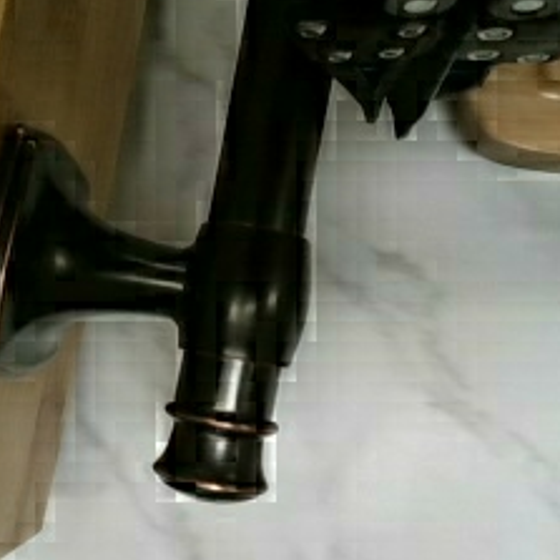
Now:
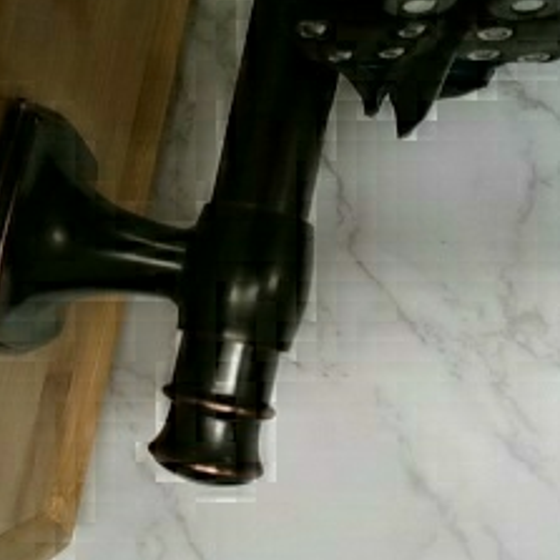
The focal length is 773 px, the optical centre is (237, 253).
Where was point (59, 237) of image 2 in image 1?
moved
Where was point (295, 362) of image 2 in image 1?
out of view
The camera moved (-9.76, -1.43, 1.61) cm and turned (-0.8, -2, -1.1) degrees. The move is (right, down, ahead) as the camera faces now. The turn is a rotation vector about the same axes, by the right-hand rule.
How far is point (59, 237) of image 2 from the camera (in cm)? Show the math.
Match in image 1: it moved, so can't triangulate
Depth by eye: about 13.8 cm
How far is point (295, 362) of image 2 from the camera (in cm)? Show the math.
Match in image 1: out of view, so can't triangulate
Depth by eye: about 24.6 cm
